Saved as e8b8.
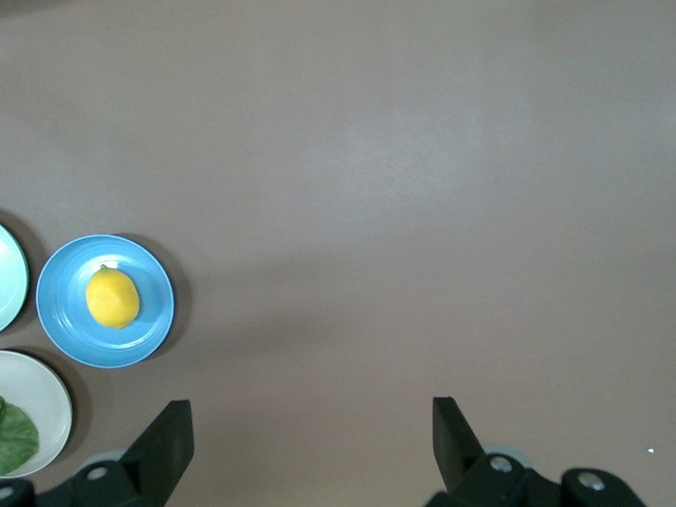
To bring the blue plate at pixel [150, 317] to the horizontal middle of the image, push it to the right.
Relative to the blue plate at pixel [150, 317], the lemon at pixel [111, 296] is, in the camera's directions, 0.028 metres to the left, 0.037 metres up and 0.055 metres back.
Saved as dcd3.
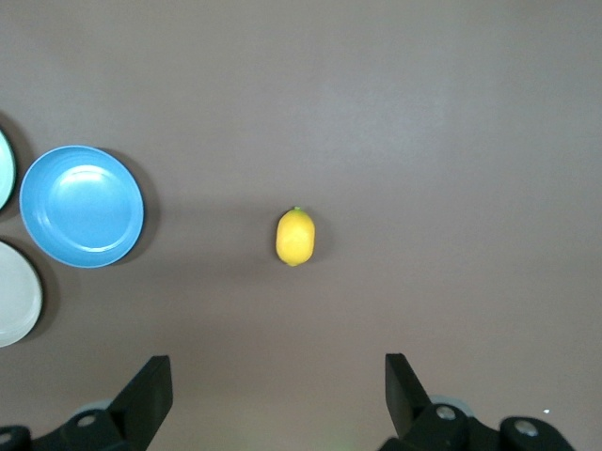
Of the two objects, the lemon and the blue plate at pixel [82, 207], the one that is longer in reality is the blue plate.
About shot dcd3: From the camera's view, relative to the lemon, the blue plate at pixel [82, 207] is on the left.
